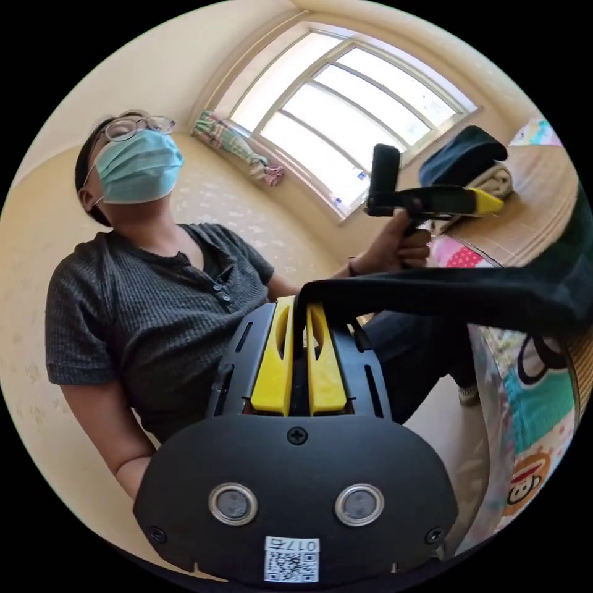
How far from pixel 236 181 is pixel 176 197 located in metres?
0.770

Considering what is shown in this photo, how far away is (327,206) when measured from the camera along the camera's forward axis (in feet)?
5.102

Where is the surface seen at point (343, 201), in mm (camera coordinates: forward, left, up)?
(1570, -480, 1038)

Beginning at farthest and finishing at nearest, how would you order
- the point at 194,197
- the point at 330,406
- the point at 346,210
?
the point at 346,210
the point at 194,197
the point at 330,406

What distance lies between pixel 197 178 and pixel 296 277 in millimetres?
1233

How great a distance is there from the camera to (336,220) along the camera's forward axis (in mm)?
1598

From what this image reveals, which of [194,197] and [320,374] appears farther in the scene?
[194,197]

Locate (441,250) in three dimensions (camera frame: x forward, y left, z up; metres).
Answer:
(0.472, -0.513, 0.183)

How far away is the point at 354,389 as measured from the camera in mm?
63

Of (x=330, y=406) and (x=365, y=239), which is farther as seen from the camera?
(x=365, y=239)

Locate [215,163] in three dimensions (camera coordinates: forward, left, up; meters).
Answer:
(1.404, 0.888, 1.506)

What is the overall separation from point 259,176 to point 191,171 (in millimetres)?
698

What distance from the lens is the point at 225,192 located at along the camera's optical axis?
1254 mm

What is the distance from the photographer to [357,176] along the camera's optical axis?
54.55 inches

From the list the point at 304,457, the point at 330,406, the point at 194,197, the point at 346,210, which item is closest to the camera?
the point at 304,457

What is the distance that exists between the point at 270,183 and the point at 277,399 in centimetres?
196.4

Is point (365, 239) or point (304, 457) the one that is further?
point (365, 239)

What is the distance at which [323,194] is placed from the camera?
1.591 m

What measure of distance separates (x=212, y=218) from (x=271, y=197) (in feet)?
3.015

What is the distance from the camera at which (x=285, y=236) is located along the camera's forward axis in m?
1.425

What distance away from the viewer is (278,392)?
0.063 meters

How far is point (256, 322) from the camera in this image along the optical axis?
0.097 m

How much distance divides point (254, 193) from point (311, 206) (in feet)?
1.967
